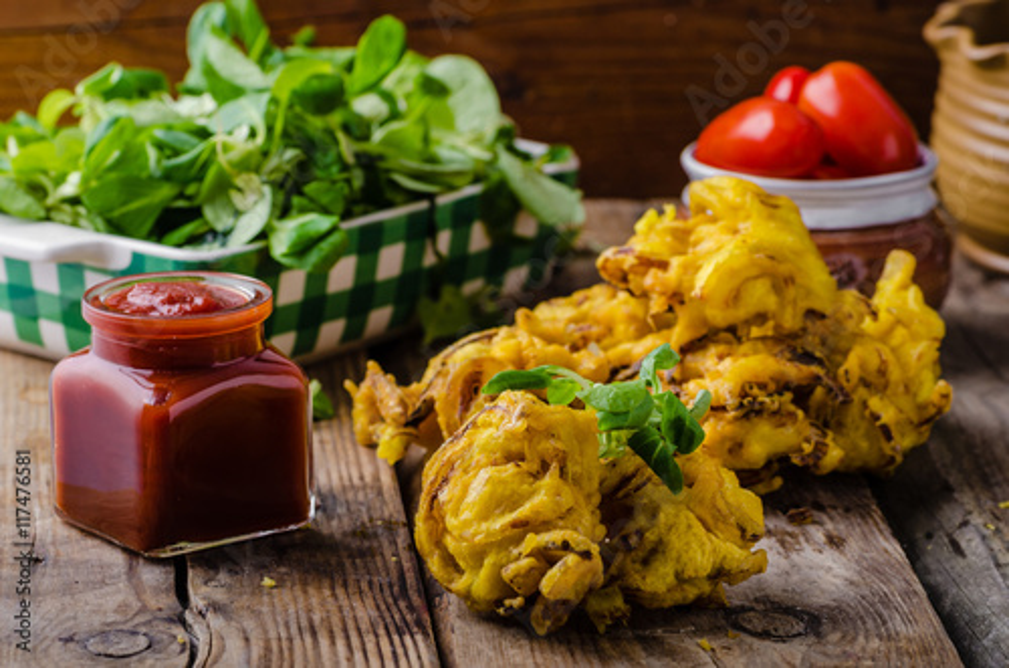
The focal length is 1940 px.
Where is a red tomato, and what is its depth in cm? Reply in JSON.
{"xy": [858, 120], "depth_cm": 71.4}
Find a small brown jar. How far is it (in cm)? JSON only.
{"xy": [180, 416], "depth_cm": 52.9}
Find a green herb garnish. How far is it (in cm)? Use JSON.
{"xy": [626, 410], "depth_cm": 51.2}
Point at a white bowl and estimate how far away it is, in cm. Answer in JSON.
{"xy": [842, 192], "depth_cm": 69.9}
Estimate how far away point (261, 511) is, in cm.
55.1
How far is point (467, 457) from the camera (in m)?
0.52
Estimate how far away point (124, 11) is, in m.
0.96
